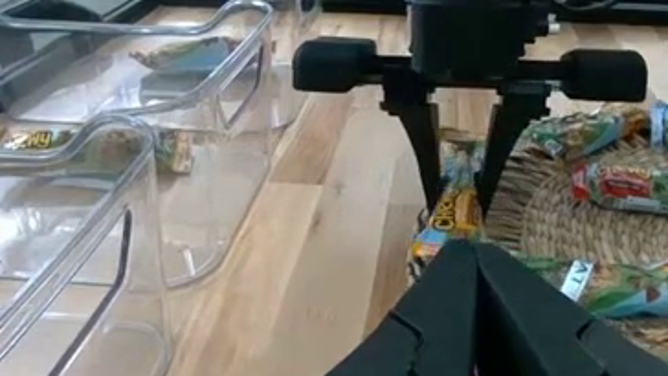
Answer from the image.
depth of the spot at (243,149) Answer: 37.4 centimetres, roughly.
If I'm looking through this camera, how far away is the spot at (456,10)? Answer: 25.7 centimetres, roughly.
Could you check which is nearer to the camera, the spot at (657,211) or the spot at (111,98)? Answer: The spot at (657,211) is nearer.
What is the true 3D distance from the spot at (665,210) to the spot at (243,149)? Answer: It comes to 25.8 centimetres.
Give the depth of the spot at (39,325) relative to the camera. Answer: I'd estimate 30.4 centimetres.
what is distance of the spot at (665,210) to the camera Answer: Estimated at 33.0 centimetres.
